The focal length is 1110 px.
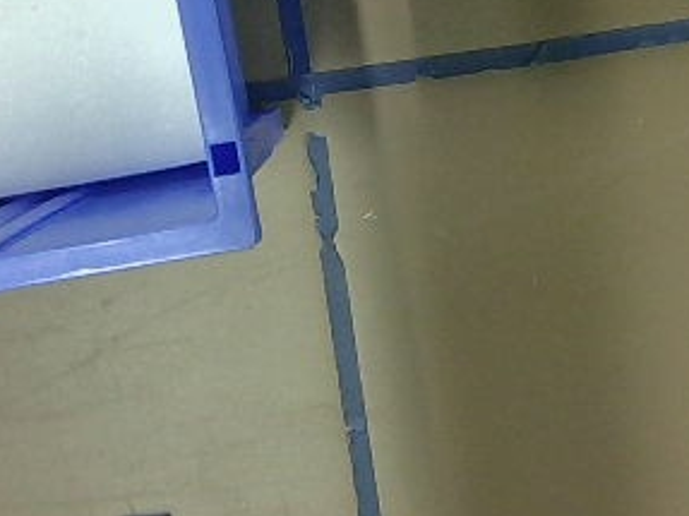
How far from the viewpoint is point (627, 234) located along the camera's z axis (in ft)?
1.614

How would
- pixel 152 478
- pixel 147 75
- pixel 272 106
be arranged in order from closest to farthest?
pixel 147 75 < pixel 272 106 < pixel 152 478

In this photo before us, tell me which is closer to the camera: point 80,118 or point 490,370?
point 80,118

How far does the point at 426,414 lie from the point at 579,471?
76mm

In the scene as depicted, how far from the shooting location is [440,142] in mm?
488

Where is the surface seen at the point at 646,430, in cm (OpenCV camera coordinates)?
(13.8, 7.9, 51.0)

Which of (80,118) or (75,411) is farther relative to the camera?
(75,411)

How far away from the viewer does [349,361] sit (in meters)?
0.510

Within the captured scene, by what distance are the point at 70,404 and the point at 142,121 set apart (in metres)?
0.142

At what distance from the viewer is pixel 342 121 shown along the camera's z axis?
488mm

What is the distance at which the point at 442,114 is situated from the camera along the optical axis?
0.485m

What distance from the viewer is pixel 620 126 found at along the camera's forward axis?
48.2cm

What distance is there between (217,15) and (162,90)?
10.9 centimetres

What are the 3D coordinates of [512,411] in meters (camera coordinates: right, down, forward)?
(0.077, 0.070, 0.511)

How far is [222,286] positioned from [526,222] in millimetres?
139

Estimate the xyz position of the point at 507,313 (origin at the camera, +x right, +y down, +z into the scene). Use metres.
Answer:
(0.074, 0.025, 0.502)

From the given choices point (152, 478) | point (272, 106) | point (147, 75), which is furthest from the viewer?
point (152, 478)

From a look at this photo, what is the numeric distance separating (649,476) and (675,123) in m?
0.163

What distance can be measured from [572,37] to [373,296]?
5.73 inches

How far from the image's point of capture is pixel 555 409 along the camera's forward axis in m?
0.510

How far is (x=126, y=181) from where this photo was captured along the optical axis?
464 mm

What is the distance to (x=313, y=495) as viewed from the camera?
0.524 meters

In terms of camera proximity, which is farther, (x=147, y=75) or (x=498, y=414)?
(x=498, y=414)
